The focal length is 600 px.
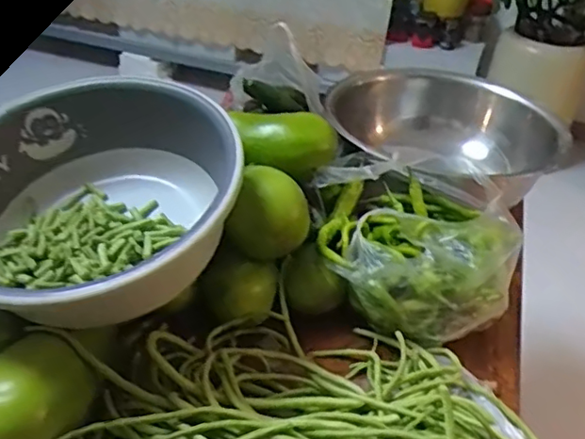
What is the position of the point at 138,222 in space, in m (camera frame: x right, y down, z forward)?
(-0.166, 0.004, 0.652)

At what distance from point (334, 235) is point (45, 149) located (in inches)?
13.83

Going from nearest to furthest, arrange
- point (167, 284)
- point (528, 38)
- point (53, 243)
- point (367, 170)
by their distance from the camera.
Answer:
point (167, 284) < point (53, 243) < point (367, 170) < point (528, 38)

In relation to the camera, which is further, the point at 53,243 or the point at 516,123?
the point at 516,123

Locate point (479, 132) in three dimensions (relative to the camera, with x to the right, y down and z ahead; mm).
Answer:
(297, -138, 954)

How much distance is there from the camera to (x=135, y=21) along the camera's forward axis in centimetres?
227.2

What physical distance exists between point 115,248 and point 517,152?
2.139 feet

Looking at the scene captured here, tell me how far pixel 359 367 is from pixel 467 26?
179.2 cm

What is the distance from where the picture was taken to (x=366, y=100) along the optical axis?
101.1cm

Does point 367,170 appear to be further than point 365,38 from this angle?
No

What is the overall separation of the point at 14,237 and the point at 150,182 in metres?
0.160

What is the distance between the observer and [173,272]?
0.524 m

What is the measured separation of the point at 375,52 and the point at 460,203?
4.958ft

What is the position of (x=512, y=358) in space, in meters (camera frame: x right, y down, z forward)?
(0.250, 0.157, 0.678)

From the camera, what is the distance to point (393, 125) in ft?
3.340

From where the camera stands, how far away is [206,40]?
7.408 feet

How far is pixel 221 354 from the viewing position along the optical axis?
1.947ft

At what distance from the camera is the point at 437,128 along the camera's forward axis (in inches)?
40.44

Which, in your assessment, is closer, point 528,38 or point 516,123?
point 516,123

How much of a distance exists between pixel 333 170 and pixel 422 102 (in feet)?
1.211

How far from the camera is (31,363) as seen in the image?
0.520 m

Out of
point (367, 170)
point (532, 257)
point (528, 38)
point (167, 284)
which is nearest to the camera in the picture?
point (167, 284)

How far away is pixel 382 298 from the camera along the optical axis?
0.646 metres
